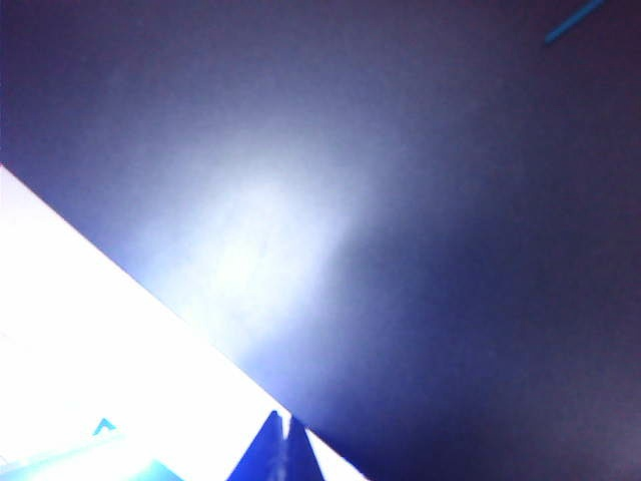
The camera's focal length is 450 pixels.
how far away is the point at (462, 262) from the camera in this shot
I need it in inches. About 3.5 in from the camera.
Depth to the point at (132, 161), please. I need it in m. The depth is 0.105 m.
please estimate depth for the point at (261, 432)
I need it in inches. Somewhere near 3.4 in.
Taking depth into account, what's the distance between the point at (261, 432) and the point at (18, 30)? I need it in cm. It comes to 11.4 cm.
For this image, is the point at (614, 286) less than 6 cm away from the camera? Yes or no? No.
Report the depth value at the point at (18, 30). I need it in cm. Around 11.4 cm.
